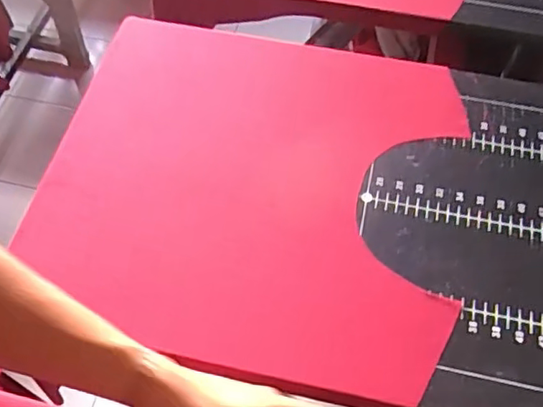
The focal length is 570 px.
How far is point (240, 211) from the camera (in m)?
0.562
